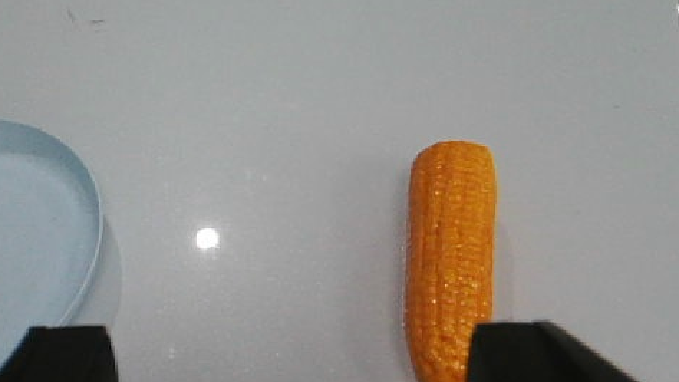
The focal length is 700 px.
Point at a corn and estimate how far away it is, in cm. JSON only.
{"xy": [452, 181], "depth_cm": 35.0}
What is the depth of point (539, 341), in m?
0.104
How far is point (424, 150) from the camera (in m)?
0.376
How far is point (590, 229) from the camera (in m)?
0.378
